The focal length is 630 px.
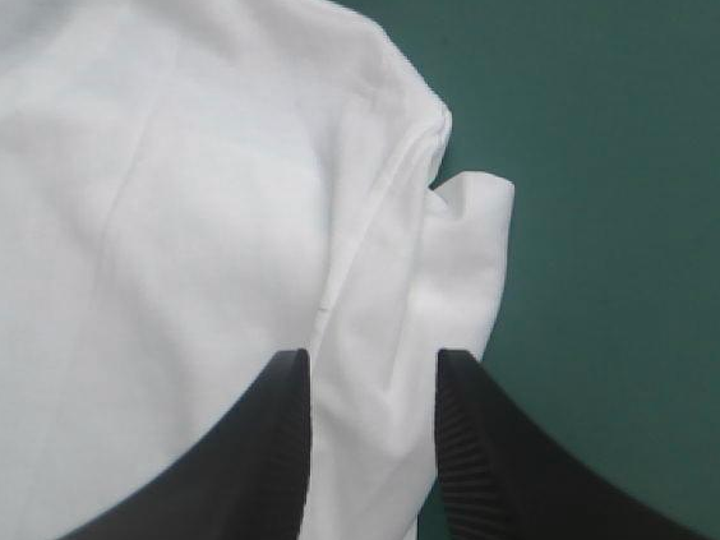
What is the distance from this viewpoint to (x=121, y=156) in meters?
0.279

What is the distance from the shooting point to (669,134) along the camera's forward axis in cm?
25.5

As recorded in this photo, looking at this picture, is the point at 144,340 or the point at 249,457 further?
the point at 144,340

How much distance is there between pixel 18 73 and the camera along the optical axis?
0.965 feet

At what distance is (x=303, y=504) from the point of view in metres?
0.115

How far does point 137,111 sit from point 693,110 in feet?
0.783

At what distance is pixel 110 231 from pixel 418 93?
0.145 metres

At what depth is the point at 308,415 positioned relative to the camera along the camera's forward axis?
119 millimetres

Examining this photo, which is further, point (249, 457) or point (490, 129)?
point (490, 129)

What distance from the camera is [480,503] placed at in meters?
0.086

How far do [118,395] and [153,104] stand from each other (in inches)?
5.02

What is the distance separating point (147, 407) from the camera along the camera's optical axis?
0.255 meters

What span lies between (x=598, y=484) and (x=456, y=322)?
0.172 meters

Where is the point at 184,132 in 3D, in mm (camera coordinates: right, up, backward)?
(-78, 61, -278)

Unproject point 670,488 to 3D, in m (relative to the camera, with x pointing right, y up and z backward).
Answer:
(0.110, -0.077, -0.231)

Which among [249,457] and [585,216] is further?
[585,216]

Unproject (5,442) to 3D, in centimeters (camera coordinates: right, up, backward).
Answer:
(-14.1, -6.8, -25.8)

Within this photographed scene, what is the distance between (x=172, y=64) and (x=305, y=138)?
0.242 feet

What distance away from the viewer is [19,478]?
254 mm

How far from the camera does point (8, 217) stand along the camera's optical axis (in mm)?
279

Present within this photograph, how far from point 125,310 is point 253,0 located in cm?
15.2
